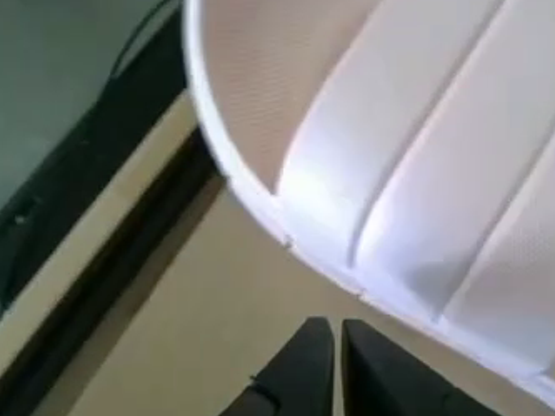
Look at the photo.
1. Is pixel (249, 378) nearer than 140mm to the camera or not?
no
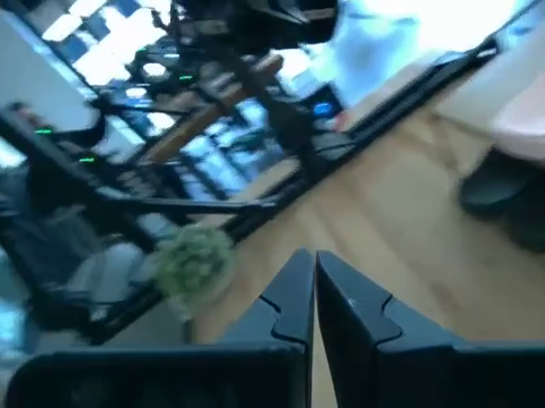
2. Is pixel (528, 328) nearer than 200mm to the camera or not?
no
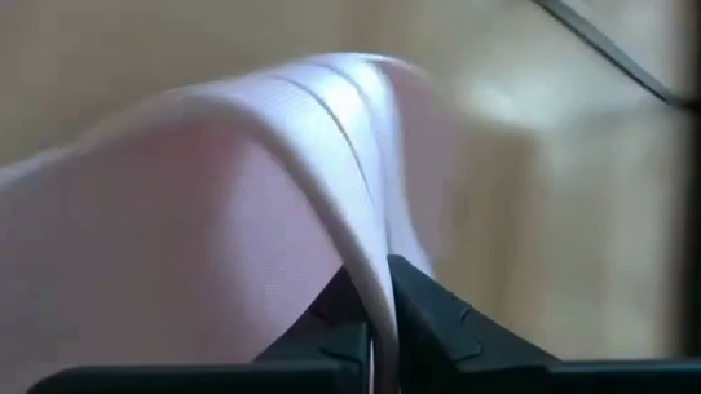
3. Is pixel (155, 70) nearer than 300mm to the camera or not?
yes
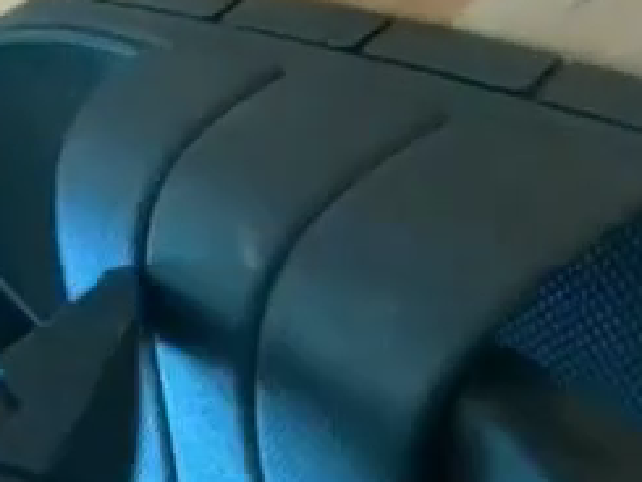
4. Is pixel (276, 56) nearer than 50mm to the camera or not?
no
